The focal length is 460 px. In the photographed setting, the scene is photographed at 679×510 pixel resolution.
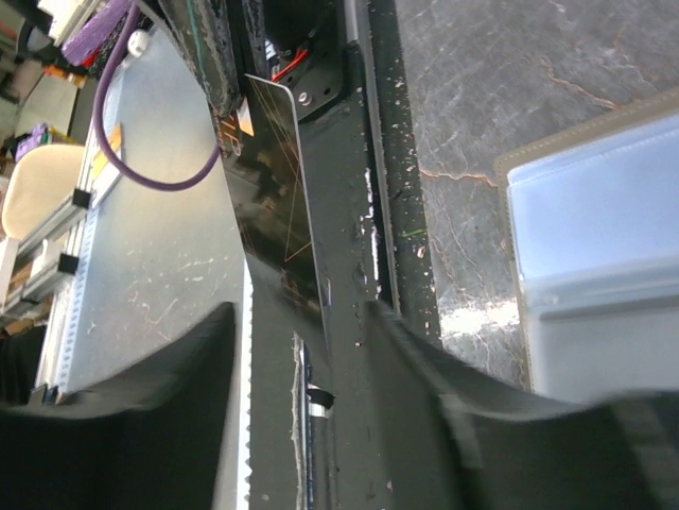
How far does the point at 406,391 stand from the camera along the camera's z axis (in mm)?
92

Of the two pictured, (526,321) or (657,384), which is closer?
(657,384)

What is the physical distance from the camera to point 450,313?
247 mm

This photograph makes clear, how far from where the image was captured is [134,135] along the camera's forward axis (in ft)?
2.053

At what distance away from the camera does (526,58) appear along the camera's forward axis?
0.261 m

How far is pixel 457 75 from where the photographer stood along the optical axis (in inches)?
11.39

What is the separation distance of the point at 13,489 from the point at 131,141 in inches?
26.38

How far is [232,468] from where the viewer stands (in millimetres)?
315

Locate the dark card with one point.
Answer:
(277, 202)

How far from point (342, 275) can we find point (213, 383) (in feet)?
0.653

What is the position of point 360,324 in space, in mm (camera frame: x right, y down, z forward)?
(12, 42, 282)

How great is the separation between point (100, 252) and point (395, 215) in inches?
18.10

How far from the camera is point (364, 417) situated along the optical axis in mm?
261

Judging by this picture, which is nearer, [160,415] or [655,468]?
[655,468]

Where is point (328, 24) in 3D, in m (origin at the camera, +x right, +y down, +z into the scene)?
(-0.010, -0.191, 0.380)

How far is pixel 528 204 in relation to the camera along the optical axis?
224mm

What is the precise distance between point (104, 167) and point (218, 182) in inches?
13.11

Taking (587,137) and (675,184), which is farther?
(587,137)
